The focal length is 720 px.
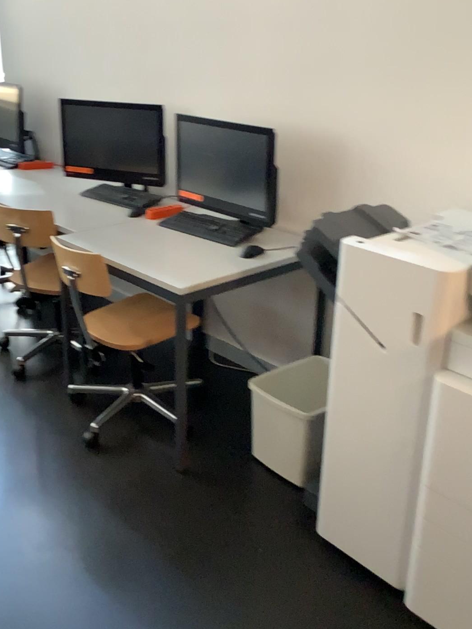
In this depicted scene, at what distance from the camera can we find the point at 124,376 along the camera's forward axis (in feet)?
10.5

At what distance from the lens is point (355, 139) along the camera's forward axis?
2.71 metres

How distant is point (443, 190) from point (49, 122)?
267 cm

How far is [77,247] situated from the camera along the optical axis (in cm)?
280

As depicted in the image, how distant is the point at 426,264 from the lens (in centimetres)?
179

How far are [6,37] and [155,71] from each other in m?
1.70

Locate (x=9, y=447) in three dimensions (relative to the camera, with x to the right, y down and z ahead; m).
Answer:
(-0.87, 0.51, 2.77)

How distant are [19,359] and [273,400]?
4.62ft

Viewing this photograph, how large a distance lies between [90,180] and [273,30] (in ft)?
4.54

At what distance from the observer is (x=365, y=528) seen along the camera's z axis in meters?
2.14

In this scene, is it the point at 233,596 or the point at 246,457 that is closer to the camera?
the point at 233,596

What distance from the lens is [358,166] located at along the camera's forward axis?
2.72 m

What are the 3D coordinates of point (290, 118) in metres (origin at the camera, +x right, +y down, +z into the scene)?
(0.22, -0.80, 2.91)

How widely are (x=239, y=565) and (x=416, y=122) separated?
1581 mm

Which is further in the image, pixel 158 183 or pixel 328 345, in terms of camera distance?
pixel 158 183

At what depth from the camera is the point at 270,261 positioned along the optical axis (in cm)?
264

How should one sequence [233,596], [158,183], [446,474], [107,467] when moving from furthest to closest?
[158,183]
[107,467]
[233,596]
[446,474]

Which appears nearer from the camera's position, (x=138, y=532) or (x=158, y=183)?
(x=138, y=532)

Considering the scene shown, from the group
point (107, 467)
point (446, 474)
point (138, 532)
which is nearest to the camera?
point (446, 474)

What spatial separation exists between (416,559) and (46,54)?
11.5 feet

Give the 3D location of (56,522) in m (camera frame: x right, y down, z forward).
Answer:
(-0.59, 0.68, 2.38)

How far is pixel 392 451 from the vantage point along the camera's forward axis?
199 cm

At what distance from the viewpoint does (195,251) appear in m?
2.78
